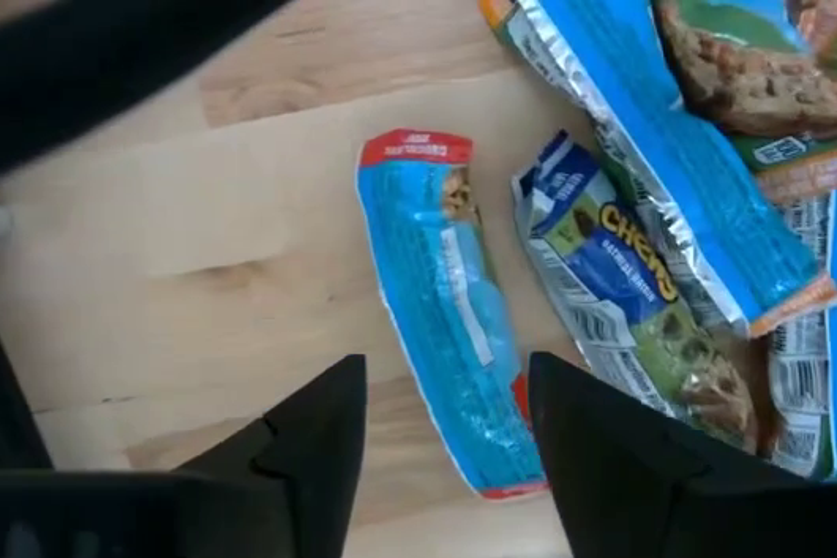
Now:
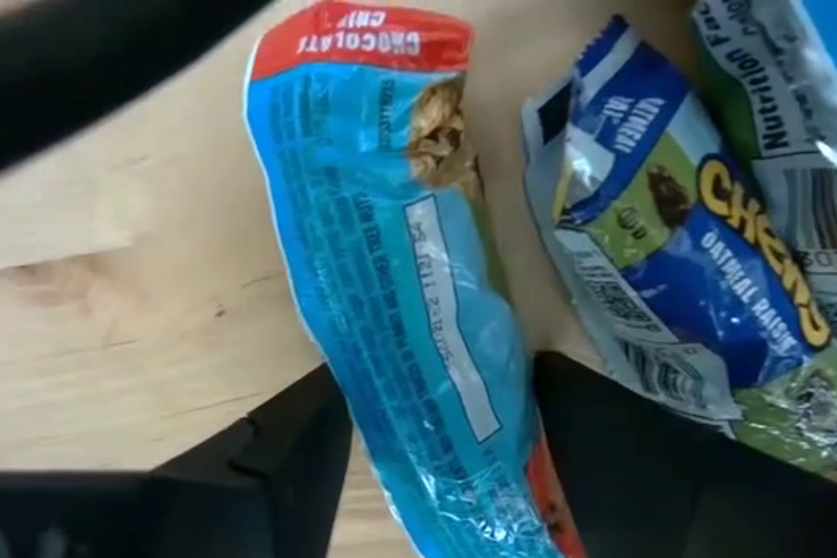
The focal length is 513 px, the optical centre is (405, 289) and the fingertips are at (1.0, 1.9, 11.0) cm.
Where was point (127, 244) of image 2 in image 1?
[278, 255]
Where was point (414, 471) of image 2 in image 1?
[444, 384]
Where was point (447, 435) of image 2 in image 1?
[463, 361]
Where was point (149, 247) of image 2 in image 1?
[291, 257]
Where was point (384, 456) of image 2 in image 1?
[427, 377]
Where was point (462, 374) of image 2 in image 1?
[471, 325]
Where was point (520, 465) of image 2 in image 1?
[508, 383]
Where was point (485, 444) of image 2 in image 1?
[486, 369]
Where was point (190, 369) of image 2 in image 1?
[310, 333]
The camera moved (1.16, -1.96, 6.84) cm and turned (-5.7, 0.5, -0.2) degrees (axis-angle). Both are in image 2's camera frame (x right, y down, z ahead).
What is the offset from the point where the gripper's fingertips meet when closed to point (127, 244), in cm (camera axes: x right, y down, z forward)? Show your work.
In image 1: (278, 255)
Lens distortion: small
Without the rotation = (278, 255) rotated by (5.7, -0.5, 0.2) degrees = (272, 203)
Parallax in x = 272 - 127 = 145 px
Pixels from centre = 272 - 405 = -133 px
Depth = (focal length * move right - pixels from centre * move ahead) / parallax = (513 * 1.16 - (-133) * 6.84) / 145 = (595.08 - (-909.72)) / 145 = 1504.8 / 145 = 10.4 cm
Right of the camera = (x - centre x) * depth / focal length = (127 - 405) * 10.4 / 513 = -5.6 cm
Down from the camera = (y - centre y) * depth / focal length = (244 - 289) * 10.4 / 513 = -0.9 cm
From the fingertips = (right, down, depth) - fingertips = (-5.6, -0.9, 10.4) - (1.0, 1.9, 11.0) = (-6.6, -2.8, -0.6) cm
Would the fingertips close on that exact spot? no
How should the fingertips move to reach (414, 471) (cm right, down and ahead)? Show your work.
In image 1: (444, 384)
Lens distortion: small
Without the rotation = (444, 384) rotated by (5.7, -0.5, 0.2) degrees = (439, 332)
Parallax in y = 332 - 471 = -139 px
Pixels from centre = 332 - 289 = 43 px
Depth = (focal length * move down - pixels from centre * move ahead) / parallax = (513 * (-1.96) - 43 * 6.84) / (-139) = (-1005.48 - 294.12) / (-139) = -1299.6 / (-139) = 9.3 cm
Right of the camera = (x - centre x) * depth / focal length = (414 - 405) * 9.3 / 513 = 0.2 cm
Down from the camera = (y - centre y) * depth / focal length = (471 - 289) * 9.3 / 513 = 3.3 cm
From the fingertips = (right, down, depth) - fingertips = (0.2, 3.3, 9.3) - (1.0, 1.9, 11.0) = (-0.8, 1.4, -1.7) cm
Would the fingertips close on that exact spot? yes
